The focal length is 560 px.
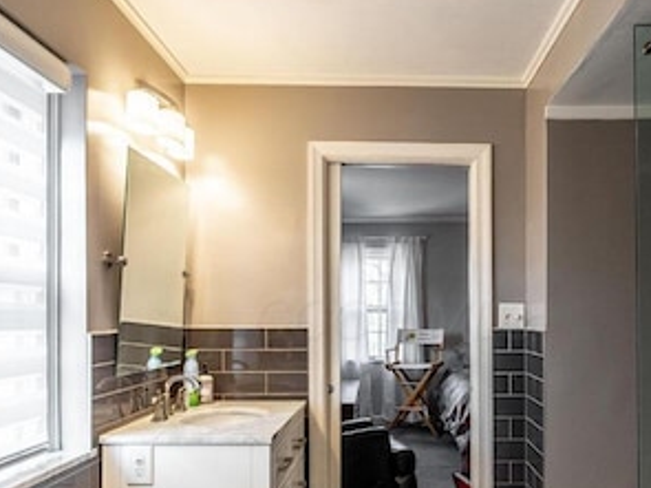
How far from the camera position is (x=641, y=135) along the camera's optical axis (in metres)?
1.51

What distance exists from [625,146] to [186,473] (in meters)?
2.09

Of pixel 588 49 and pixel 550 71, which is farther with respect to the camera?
pixel 550 71

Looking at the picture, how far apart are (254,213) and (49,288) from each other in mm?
1031

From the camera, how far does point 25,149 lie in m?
1.80

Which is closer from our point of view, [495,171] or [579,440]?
[579,440]

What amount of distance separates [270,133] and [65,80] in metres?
1.04

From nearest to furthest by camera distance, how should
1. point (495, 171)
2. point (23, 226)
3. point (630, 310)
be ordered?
point (23, 226), point (630, 310), point (495, 171)

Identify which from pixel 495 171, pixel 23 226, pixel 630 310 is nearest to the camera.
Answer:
pixel 23 226

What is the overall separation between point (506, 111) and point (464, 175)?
1.87m

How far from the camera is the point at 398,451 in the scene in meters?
3.34

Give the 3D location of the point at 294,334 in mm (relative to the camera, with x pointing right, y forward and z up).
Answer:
(-129, 2584, -433)

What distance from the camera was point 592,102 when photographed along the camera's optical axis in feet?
7.31

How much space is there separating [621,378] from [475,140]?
4.13ft

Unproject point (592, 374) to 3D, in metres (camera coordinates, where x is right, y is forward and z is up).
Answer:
(1.10, 2.10, -0.53)

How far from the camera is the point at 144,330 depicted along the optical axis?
2150 mm

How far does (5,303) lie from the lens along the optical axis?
1.65 metres

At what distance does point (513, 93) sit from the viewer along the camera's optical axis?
2.64 meters

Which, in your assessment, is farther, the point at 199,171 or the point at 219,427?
the point at 199,171

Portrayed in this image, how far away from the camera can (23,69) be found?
1.72m

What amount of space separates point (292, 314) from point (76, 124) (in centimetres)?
116

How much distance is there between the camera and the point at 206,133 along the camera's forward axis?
2.75 meters

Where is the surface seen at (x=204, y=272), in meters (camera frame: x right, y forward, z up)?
(-0.54, 2.67, -0.15)
